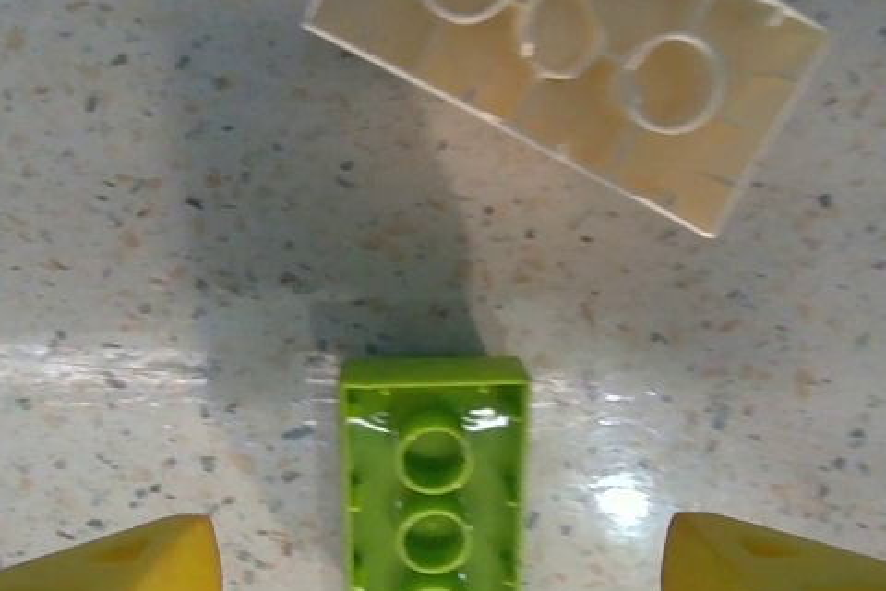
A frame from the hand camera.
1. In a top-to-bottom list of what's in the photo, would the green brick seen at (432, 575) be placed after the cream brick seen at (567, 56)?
Yes.
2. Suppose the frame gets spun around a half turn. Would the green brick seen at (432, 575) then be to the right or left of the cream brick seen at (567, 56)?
Right.
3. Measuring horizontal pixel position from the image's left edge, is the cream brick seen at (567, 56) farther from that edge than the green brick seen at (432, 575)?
Yes.
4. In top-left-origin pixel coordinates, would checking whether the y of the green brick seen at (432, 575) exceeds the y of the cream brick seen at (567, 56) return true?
Yes.
